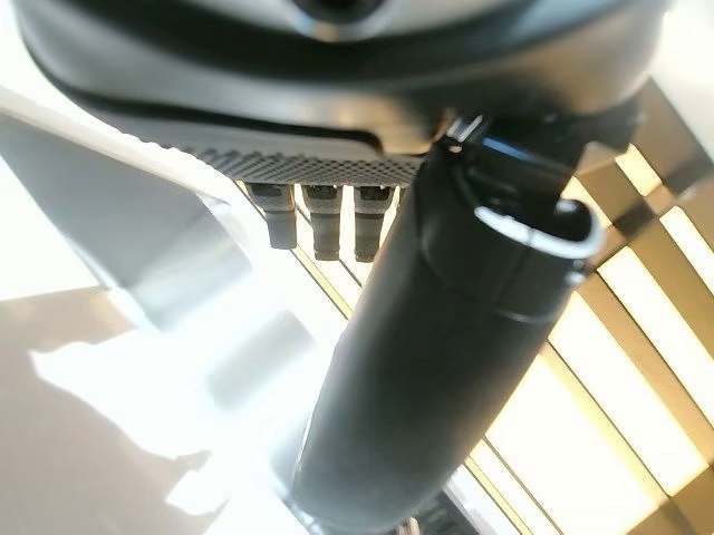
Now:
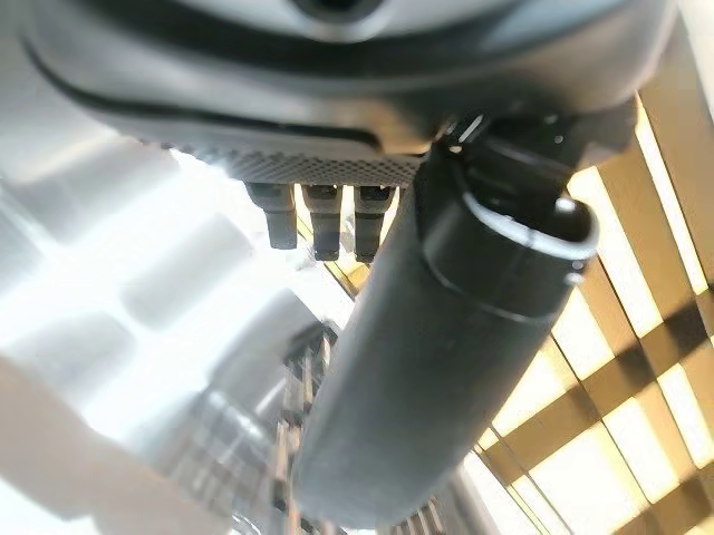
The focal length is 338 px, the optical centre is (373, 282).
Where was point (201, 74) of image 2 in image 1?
on the gripper
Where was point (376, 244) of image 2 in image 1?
on the gripper
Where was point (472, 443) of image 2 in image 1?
on the gripper
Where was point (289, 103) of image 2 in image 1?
on the gripper
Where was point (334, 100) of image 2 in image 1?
on the gripper
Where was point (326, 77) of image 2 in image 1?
on the gripper
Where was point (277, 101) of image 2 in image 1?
on the gripper
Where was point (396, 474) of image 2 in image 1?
on the gripper
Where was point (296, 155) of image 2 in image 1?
on the gripper
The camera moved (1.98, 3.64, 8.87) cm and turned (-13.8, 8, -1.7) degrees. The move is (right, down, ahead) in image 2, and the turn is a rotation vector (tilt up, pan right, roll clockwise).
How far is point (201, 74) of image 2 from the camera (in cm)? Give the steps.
Match in image 1: it moves with the camera, so can't triangulate
Estimated depth ≈ 4.4 cm
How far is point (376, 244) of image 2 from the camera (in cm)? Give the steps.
Match in image 1: it moves with the camera, so can't triangulate
Estimated depth ≈ 14.8 cm
